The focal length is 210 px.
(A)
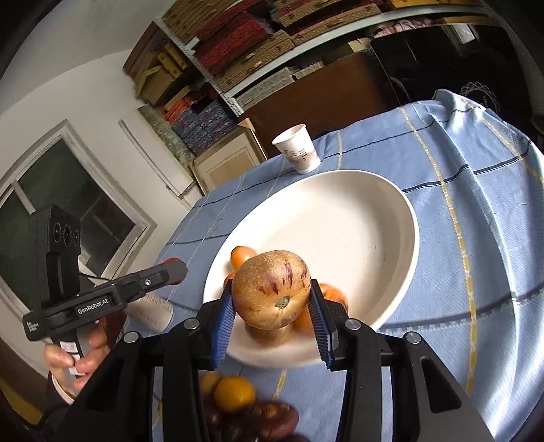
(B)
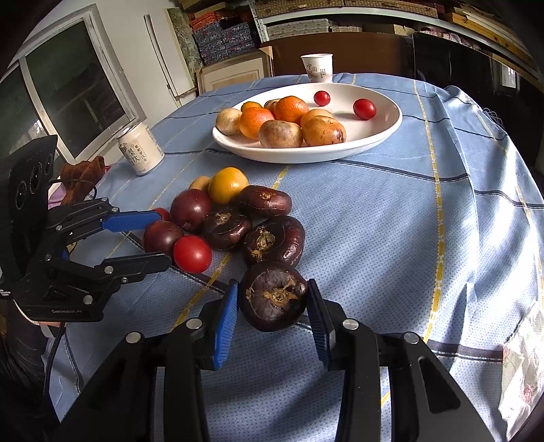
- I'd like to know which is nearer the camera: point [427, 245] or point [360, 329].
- Point [360, 329]
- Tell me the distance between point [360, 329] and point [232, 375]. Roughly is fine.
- 84 mm
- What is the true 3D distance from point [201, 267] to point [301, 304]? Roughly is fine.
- 81 mm
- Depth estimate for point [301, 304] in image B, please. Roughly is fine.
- 108 mm
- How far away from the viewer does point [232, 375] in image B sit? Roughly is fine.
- 105 mm
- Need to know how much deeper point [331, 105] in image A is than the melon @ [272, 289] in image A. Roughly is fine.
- 863 mm
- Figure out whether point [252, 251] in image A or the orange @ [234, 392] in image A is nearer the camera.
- The orange @ [234, 392] in image A
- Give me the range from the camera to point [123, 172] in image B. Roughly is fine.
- 364 mm
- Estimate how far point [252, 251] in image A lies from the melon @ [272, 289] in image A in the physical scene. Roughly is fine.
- 167 mm
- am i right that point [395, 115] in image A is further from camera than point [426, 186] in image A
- Yes
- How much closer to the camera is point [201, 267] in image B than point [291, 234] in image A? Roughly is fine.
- 134 mm
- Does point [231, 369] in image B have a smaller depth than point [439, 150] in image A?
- Yes
